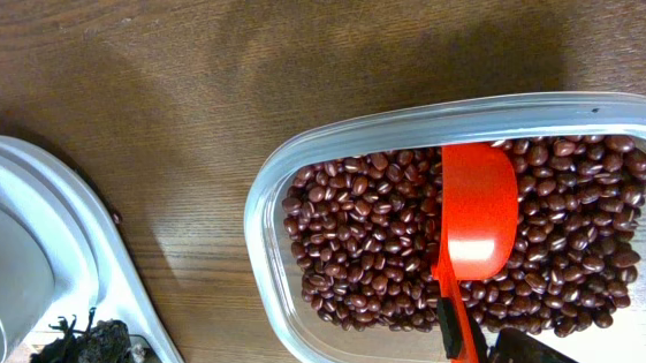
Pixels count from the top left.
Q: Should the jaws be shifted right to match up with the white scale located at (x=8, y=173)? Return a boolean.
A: false
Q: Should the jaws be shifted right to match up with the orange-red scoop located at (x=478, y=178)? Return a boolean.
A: true
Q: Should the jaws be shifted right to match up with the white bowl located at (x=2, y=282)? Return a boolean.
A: false
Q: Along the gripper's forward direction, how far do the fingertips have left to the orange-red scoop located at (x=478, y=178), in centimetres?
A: 5.3 centimetres
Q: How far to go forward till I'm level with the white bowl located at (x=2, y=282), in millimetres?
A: 102 millimetres
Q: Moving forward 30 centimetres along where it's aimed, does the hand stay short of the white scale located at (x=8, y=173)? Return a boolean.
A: false
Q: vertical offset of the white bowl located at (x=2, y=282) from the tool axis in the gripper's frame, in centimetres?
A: down: 5.7 centimetres
